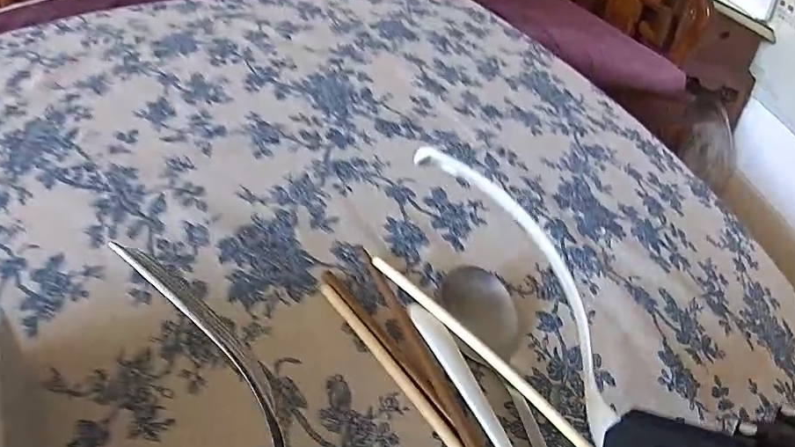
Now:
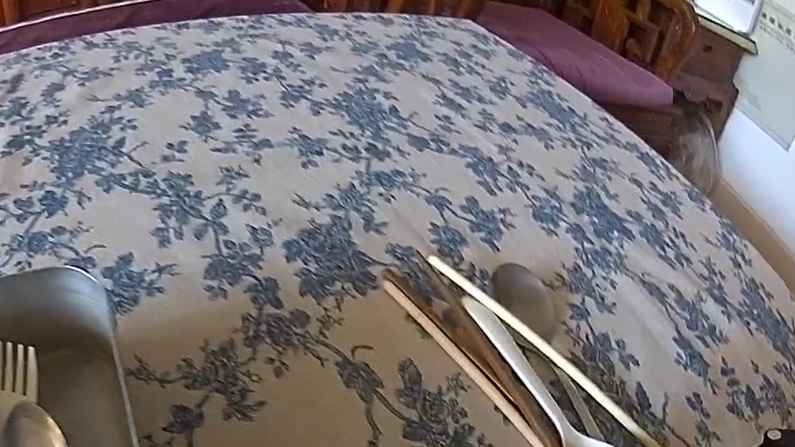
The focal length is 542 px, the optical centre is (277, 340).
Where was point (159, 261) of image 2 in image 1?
[88, 263]
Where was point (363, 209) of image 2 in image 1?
[314, 203]
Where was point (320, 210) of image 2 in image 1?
[266, 204]
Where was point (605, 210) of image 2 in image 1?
[594, 204]
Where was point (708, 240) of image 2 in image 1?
[710, 239]
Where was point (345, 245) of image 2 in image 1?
[286, 243]
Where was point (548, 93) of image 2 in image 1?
[543, 75]
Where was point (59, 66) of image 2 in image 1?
[28, 52]
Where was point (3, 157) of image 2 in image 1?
out of view
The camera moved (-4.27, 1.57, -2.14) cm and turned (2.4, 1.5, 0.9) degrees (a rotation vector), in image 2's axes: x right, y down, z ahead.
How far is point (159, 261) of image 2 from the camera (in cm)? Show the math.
In image 1: (88, 263)
Lens distortion: too large to triangulate
Depth ≈ 29.3 cm
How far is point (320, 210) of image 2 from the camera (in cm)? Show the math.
In image 1: (266, 204)
Lens distortion: small
Without the rotation = (266, 204) rotated by (-2.4, -1.5, -0.9) degrees = (250, 228)
Parallax in x = 250 - 320 = -70 px
Pixels from centre = 250 - 277 = -27 px
Depth = (focal length × move right - pixels from centre × move ahead) / parallax = (542 × (-4.27) - (-27) × (-2.14)) / (-70) = (-2314.34 - 57.78) / (-70) = -2372.12 / (-70) = 33.9 cm
